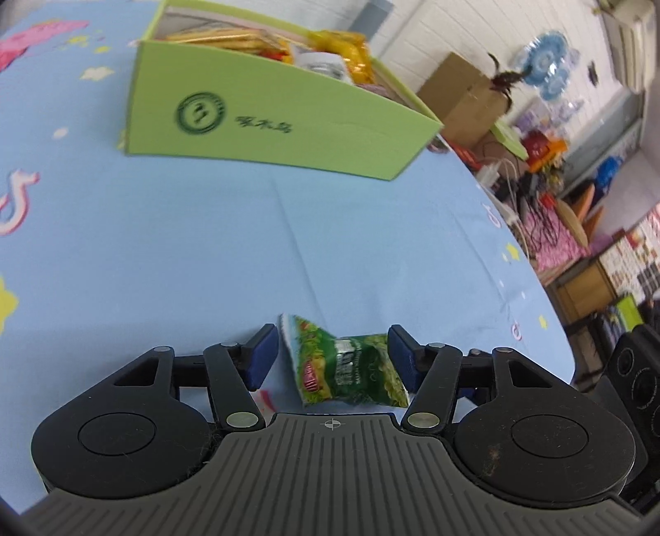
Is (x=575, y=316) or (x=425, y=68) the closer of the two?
(x=425, y=68)

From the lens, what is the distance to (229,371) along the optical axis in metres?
0.08

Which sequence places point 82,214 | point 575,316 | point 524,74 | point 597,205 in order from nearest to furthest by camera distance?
point 82,214, point 524,74, point 575,316, point 597,205

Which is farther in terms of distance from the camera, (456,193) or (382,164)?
(456,193)

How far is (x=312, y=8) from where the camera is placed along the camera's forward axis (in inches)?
21.17

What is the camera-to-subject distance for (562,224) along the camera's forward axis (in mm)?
1548

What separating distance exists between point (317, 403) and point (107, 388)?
10.5 cm

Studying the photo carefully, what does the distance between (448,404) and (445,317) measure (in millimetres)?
208

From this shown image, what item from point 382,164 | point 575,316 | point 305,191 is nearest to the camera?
point 305,191

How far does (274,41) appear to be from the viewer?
191mm

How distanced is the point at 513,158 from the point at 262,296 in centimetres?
111.3

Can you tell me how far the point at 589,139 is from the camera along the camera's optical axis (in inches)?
64.23

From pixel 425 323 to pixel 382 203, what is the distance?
0.428 feet

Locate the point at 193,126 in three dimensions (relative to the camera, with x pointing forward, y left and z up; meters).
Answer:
(0.187, 0.102, 0.094)

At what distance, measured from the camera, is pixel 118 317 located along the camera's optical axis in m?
0.13

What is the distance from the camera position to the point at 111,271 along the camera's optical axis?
0.447 feet

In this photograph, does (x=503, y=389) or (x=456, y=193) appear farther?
(x=456, y=193)

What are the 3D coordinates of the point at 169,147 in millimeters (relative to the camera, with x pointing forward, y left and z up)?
(193, 123, 82)

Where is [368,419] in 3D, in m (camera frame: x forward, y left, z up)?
(0.063, -0.007, -0.037)

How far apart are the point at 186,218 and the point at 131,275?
0.179 ft

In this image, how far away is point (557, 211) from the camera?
63.40 inches

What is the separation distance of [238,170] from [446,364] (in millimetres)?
208

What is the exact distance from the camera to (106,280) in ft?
0.43
